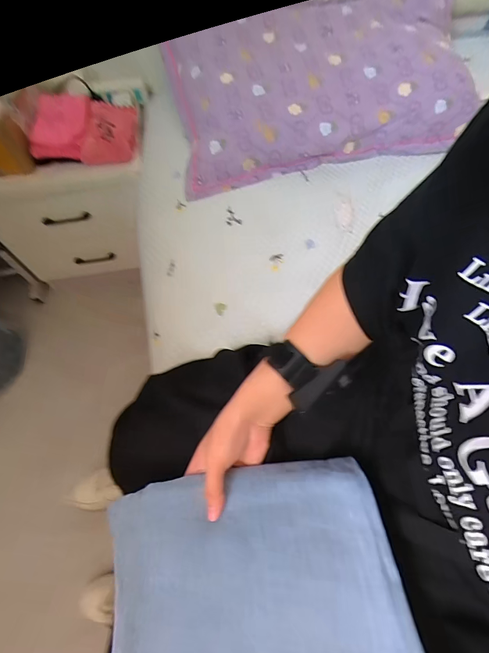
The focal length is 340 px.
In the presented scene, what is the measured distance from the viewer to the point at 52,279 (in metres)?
1.080

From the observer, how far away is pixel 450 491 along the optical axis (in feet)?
0.931

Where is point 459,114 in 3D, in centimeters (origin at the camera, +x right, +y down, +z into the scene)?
(43.5, -42.9, 69.1)

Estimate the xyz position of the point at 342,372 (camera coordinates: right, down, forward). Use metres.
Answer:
(0.101, 0.047, 0.350)

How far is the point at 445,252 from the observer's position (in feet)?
0.876

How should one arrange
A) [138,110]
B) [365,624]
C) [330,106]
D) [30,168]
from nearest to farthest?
1. [365,624]
2. [330,106]
3. [30,168]
4. [138,110]

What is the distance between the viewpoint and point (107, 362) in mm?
1158

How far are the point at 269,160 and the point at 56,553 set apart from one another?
1.060 m

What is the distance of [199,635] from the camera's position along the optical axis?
0.957 feet

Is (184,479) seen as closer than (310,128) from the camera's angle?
Yes

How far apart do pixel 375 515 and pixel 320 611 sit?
0.097 metres

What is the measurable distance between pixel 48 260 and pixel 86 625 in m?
0.947

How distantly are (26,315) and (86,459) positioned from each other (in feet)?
1.648

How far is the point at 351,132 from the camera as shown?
681 millimetres

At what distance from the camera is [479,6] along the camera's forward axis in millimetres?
820

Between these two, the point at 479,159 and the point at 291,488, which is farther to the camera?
the point at 291,488

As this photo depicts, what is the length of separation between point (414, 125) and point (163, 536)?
2.700ft

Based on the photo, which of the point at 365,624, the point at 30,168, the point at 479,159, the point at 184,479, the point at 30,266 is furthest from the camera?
the point at 30,266

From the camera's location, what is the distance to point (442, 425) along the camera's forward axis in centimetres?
30.3

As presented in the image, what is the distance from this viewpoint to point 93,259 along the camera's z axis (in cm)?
102.4

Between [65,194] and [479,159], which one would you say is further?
[65,194]

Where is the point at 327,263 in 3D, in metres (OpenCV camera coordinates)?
(0.157, -0.119, 0.642)

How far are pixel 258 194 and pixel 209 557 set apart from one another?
62.6 cm
